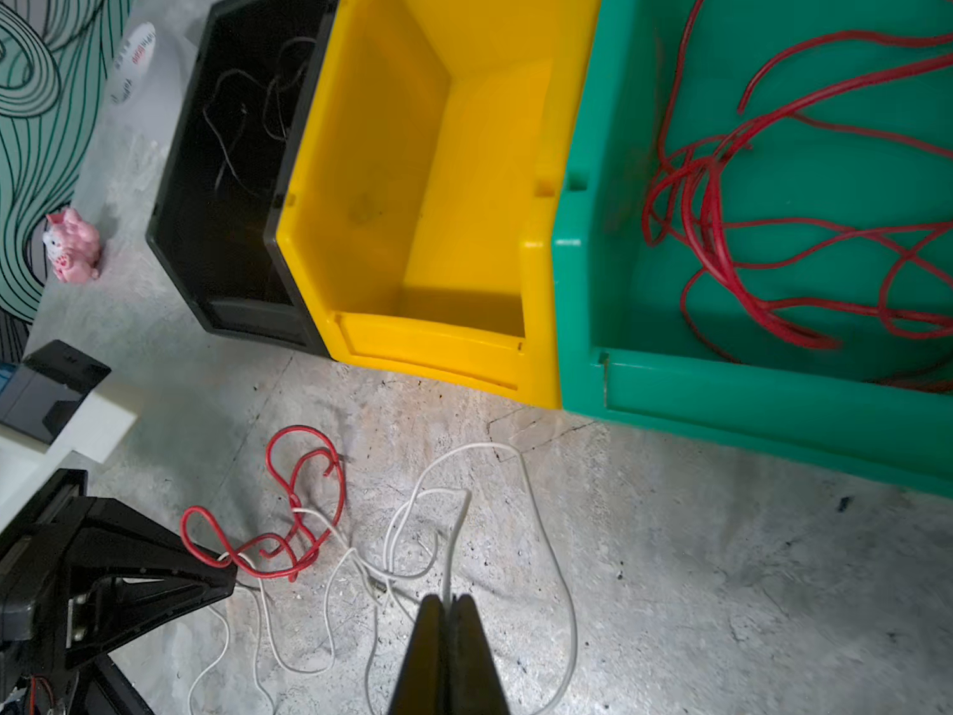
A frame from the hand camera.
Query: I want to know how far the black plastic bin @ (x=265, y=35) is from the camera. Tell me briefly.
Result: The camera is 25.7 cm from the black plastic bin @ (x=265, y=35).
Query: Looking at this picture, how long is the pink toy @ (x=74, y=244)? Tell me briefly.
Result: 7.3 cm.
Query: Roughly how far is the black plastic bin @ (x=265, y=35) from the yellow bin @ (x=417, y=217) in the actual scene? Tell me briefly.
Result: 14.3 cm or so.
